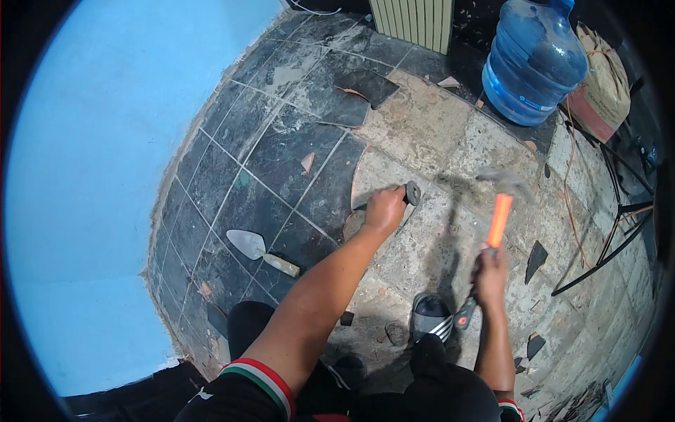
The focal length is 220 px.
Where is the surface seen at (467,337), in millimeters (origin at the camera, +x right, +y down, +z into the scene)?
(391, 379, 497)

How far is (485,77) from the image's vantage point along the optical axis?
470 mm

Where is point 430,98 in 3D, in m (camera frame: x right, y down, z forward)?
(0.296, -0.370, 0.588)

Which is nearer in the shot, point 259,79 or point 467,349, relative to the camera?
point 467,349

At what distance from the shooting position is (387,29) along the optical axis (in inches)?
23.77

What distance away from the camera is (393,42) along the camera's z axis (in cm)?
62.7

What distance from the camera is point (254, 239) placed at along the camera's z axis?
72.3 centimetres

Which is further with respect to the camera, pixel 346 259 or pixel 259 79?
pixel 259 79

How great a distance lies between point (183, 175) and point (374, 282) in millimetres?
1093

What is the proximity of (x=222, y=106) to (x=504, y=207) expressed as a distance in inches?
47.19

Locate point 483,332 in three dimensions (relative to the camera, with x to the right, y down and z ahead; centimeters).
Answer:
(29.2, 24.2, 31.8)

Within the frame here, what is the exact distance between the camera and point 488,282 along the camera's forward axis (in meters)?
0.314

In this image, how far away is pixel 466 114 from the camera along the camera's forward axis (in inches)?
21.66

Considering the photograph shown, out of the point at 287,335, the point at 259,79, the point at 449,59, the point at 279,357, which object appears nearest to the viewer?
the point at 279,357

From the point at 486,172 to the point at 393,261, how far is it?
0.350 meters

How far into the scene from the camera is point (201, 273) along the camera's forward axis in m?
0.828

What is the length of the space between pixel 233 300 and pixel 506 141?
1.146 m

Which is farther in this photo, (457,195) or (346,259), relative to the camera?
(457,195)

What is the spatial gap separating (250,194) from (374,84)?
0.586 metres

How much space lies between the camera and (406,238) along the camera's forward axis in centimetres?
58.4

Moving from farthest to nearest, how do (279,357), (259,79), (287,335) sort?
(259,79), (287,335), (279,357)

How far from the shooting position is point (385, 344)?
0.573 meters

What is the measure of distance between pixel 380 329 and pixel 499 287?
38.9 cm
